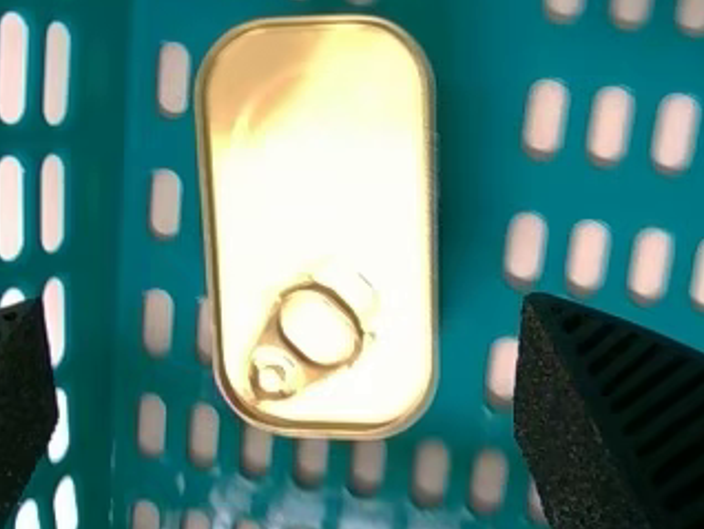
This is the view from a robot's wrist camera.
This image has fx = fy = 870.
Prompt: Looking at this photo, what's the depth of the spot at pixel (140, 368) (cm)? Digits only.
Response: 28.4

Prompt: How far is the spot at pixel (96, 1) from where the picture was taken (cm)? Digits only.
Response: 24.7

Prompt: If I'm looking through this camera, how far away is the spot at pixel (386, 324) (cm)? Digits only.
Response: 21.9

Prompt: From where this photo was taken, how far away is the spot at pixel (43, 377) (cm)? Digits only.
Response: 13.0

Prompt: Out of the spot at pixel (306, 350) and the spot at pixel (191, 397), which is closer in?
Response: spot at pixel (306, 350)

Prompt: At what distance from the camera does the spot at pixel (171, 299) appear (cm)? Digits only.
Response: 27.8

